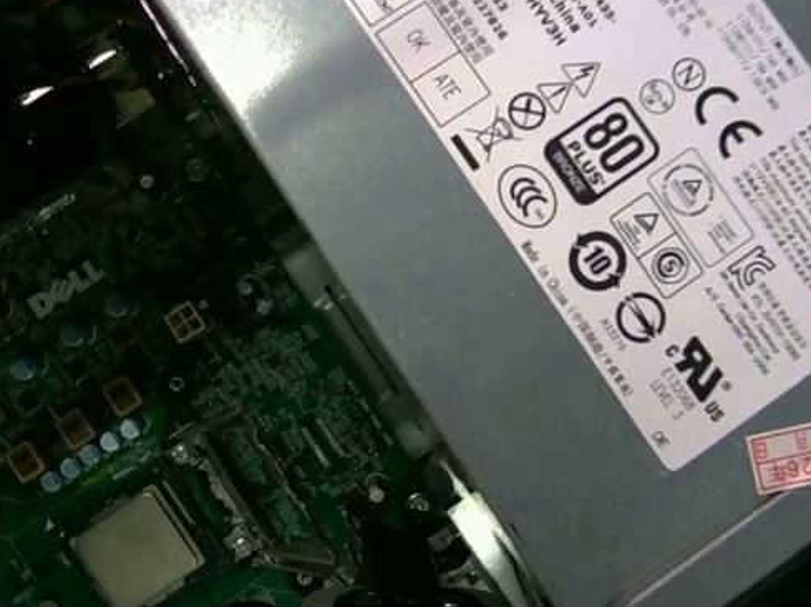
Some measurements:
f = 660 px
- Checking: how far is the cpu from my camera right now? Give it in inches. Answer in JSON.
- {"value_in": 8.1}
- I need the width of the cpu. Give it in inches. Answer in JSON.
- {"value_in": 1.3}
- i need the depth for the labelled power supply
Give it in inches. Answer in JSON.
- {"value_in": 3.0}
